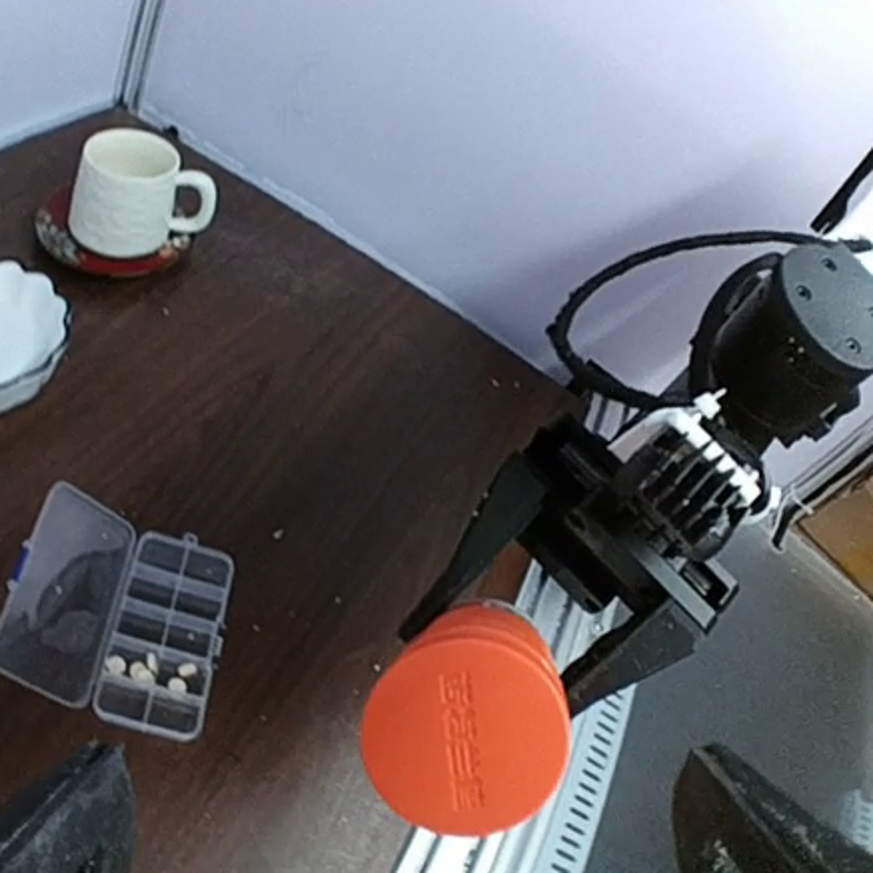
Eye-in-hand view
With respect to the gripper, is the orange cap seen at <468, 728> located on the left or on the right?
right
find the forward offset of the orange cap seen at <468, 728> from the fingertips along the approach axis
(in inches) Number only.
2
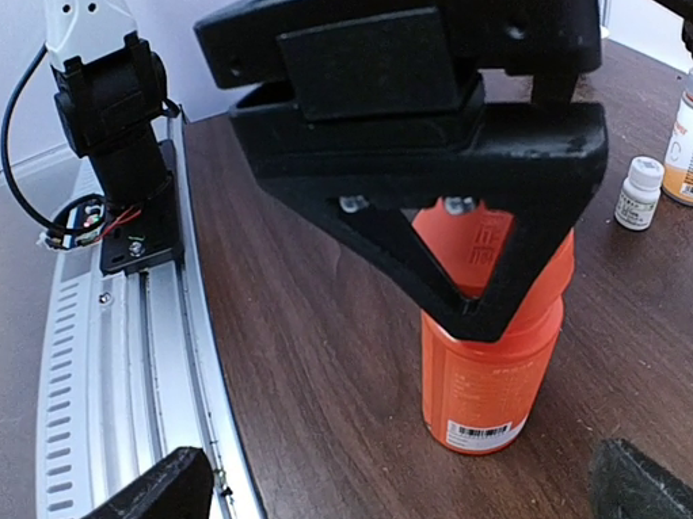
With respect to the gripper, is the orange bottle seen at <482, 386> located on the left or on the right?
right
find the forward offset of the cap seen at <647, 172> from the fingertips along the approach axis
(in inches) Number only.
9
